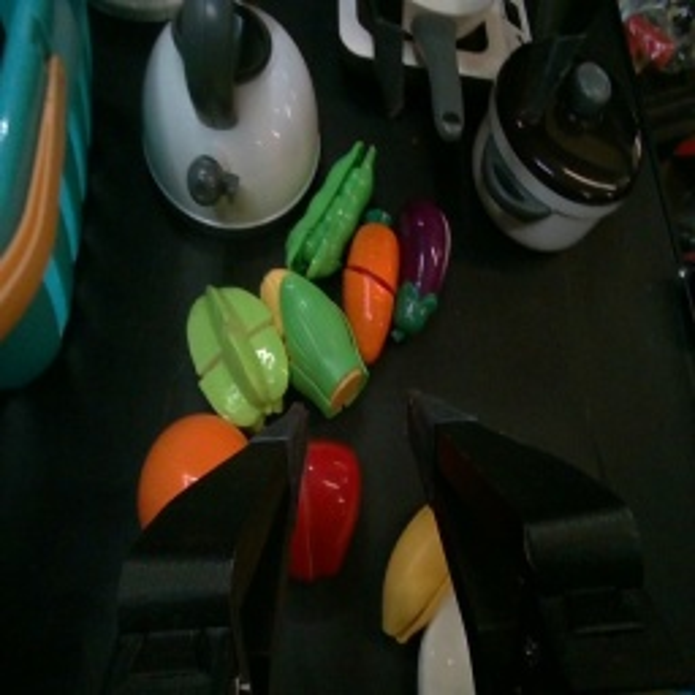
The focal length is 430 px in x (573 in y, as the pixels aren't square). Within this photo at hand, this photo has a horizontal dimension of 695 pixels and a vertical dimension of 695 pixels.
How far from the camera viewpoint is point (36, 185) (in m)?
0.144

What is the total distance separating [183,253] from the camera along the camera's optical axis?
27.9 cm

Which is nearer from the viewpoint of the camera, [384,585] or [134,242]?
[384,585]

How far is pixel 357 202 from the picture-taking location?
28.6cm

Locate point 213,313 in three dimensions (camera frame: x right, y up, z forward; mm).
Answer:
(-74, 16, 234)

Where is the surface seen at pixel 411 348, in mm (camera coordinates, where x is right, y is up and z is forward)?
(42, 1, 288)

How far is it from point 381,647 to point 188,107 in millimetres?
254

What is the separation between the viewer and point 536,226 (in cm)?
30.4

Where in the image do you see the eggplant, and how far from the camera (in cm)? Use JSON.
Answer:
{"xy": [422, 256], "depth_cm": 27.8}

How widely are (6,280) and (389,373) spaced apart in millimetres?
201

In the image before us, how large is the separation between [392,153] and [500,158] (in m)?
0.084

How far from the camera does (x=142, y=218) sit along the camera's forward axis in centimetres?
28.1

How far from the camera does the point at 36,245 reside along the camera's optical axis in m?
0.141

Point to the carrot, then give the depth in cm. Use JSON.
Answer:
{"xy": [373, 267], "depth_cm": 26.5}

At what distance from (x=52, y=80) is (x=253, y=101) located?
113 mm

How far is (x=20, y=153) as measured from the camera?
14.2 cm

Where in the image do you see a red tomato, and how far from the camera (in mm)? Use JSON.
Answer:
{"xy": [327, 506], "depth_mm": 207}

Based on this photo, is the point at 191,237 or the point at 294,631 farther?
the point at 191,237

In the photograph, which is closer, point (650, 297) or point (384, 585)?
point (384, 585)

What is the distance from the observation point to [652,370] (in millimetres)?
319
